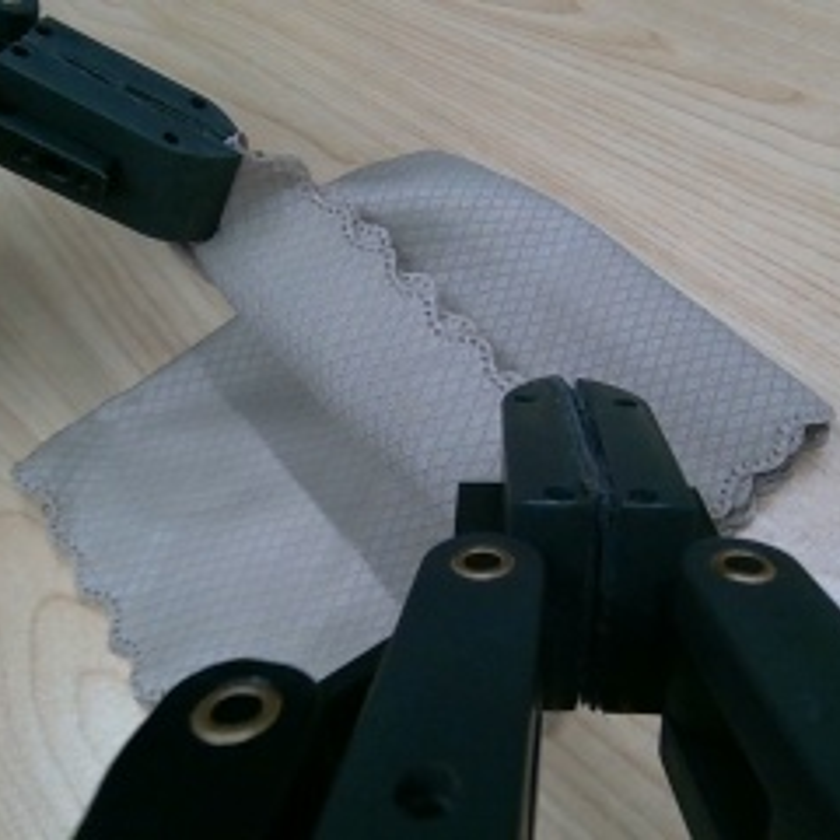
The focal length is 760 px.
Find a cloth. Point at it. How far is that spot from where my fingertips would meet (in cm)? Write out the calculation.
Where the fingertips would meet: pixel (566, 464), depth ≈ 11.2 cm
Cloth: pixel (246, 488), depth ≈ 16.7 cm
Forward = object depth − fingertip depth = 16.7 − 11.2 = 5.5 cm
Right of the fingertips ≈ -6.6 cm
Down from the fingertips ≈ 0.9 cm
Distance = √(forward² + right² + down²) = √(5.5² + (-6.6)² + 0.9²) = 8.6 cm
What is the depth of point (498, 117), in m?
0.225
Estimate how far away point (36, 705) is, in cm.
14.8
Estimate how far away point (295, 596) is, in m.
0.145
